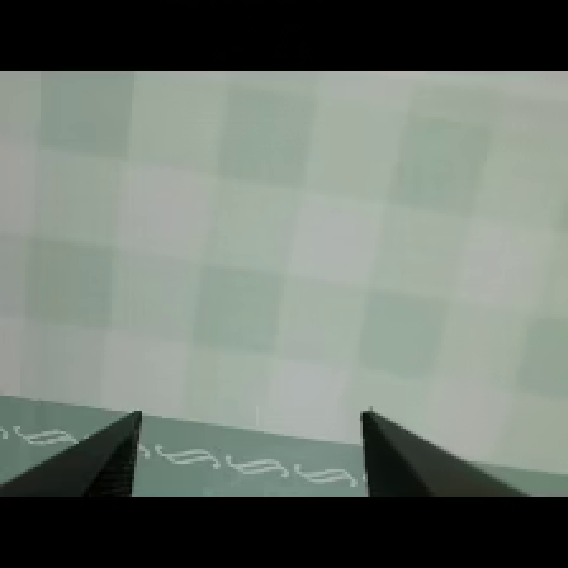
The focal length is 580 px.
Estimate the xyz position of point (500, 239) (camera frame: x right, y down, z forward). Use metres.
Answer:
(0.119, -0.036, 0.273)

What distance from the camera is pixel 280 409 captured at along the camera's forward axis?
288 mm

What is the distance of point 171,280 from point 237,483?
109mm

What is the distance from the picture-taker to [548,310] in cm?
28.0

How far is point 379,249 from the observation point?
273mm

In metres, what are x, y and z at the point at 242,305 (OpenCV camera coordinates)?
(-0.002, -0.005, 0.278)

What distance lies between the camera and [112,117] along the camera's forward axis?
10.20 inches

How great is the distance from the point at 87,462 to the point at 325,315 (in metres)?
0.157

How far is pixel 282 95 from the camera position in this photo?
0.258 m

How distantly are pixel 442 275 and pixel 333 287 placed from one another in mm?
52

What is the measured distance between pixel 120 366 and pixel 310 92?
0.508ft

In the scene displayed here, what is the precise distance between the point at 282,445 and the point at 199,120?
16.1 cm

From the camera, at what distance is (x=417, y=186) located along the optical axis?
0.267 metres

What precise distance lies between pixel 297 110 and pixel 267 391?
13.3cm

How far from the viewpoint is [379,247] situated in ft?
0.896

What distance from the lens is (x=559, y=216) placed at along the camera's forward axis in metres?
0.271

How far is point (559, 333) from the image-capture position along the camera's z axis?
0.282m

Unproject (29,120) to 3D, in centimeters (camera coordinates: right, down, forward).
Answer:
(-9.6, -8.7, 25.9)
